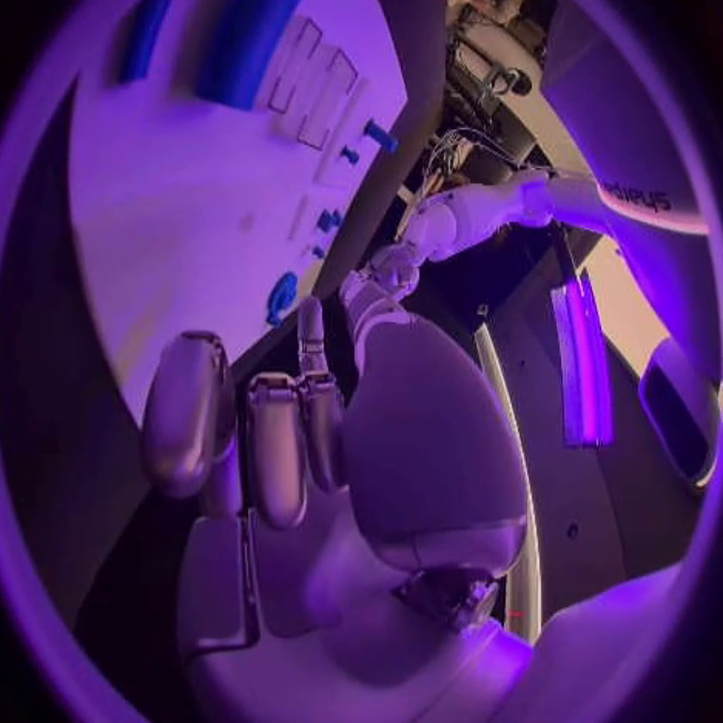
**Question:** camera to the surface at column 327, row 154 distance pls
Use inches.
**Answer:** It's 7.4 in away.

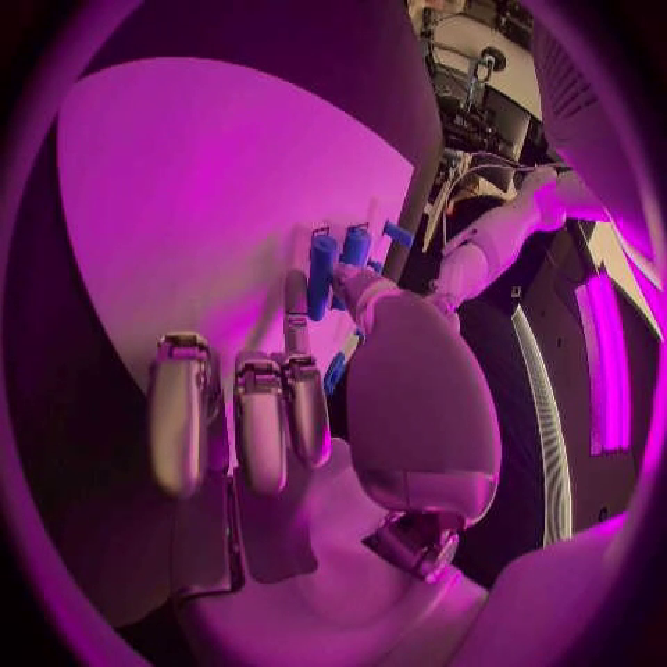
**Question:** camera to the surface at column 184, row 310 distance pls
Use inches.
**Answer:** It's 2.9 in away.

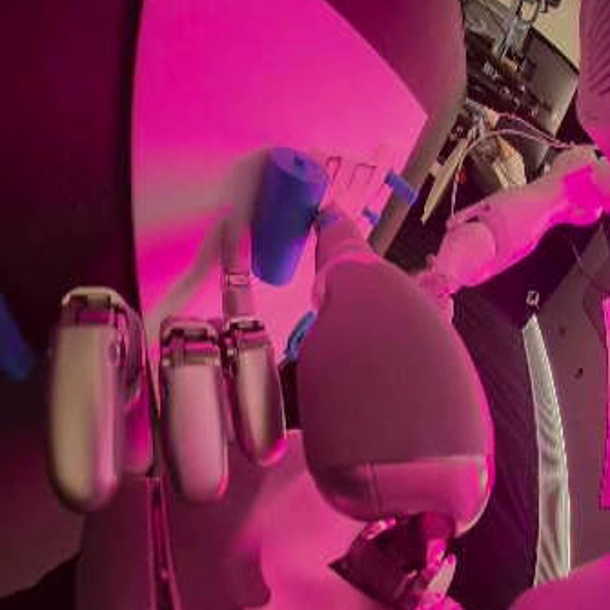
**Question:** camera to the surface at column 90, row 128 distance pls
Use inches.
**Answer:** It's 2.0 in away.

